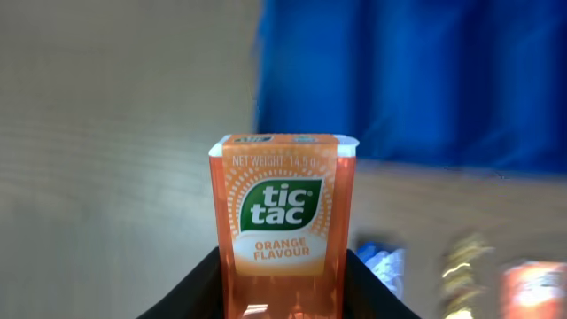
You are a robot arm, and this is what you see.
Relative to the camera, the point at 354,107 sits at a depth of 10.3 inches.
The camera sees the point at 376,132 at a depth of 10.3 inches.
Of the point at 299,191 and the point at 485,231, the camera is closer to the point at 299,191.
